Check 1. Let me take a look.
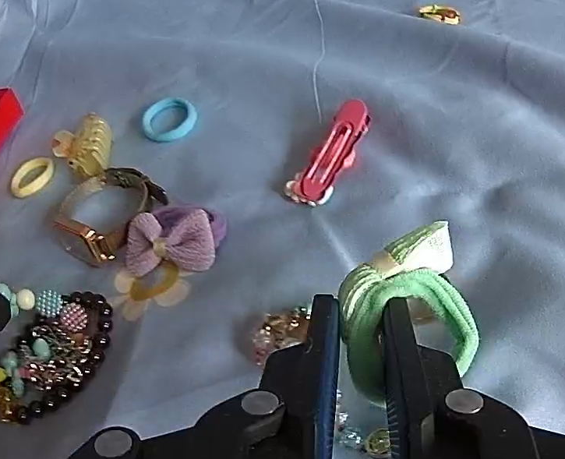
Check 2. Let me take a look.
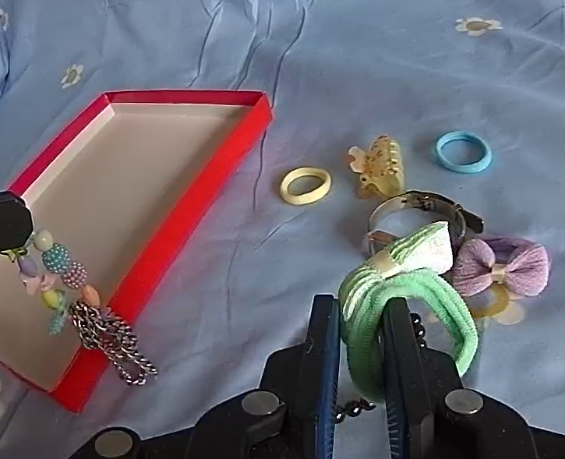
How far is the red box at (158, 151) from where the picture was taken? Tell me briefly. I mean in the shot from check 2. I'd estimate 425 millimetres.
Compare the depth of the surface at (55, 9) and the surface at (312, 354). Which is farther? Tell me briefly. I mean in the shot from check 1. Farther: the surface at (55, 9)
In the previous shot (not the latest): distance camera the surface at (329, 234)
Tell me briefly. I'd say 205 millimetres.
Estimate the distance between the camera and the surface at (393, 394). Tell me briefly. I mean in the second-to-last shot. About 89 millimetres from the camera.
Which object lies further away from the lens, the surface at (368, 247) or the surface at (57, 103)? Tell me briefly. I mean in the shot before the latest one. The surface at (57, 103) is more distant.
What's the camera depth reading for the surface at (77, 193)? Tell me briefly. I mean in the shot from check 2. Around 417 millimetres.
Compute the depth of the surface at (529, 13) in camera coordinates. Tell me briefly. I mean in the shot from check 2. 387 millimetres from the camera.
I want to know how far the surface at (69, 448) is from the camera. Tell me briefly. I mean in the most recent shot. Maybe 233 millimetres.
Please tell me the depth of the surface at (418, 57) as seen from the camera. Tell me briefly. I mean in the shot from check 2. The camera is 395 millimetres from the surface at (418, 57).
